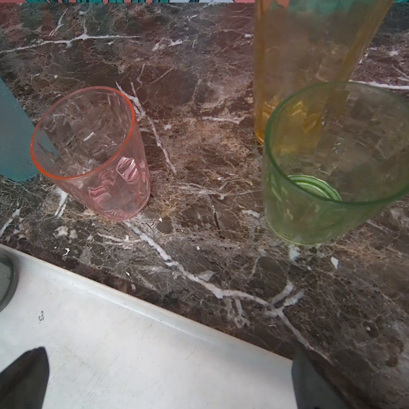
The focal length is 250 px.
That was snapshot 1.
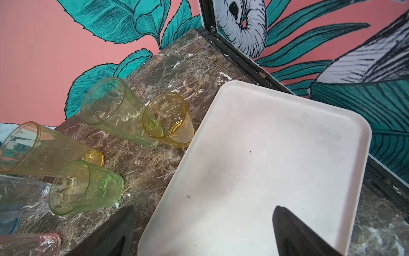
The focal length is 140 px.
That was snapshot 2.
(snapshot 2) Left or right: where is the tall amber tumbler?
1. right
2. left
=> 2.
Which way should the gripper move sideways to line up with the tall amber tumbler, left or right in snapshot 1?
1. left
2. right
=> 2.
